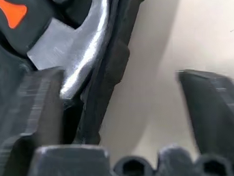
Seen from the camera, the hammer at pixel (80,52) lies at a depth of 117 mm.
Measured from the camera, pixel (152,72) is 130 mm away.
The distance from the camera to pixel (23,3) is 137 mm.
Between the hammer at pixel (80,52) and pixel (133,90), the distance is 33 mm.
The distance from the camera to pixel (195,135) is 109 mm.
